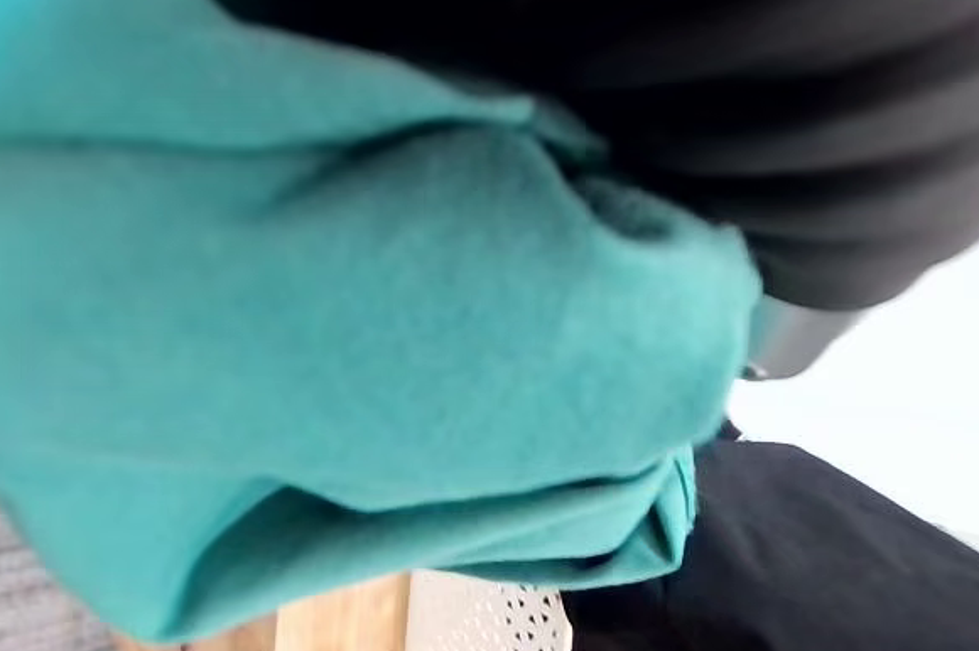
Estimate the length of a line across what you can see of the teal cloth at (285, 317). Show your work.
Real span ≈ 7.7 cm
Opposite edges: (196, 634), (360, 51)
Span in pixels = √((360 − 196)² + (634 − 51)²) = 606 px
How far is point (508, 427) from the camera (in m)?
0.063
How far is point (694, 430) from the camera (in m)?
0.069
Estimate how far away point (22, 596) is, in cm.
51.5
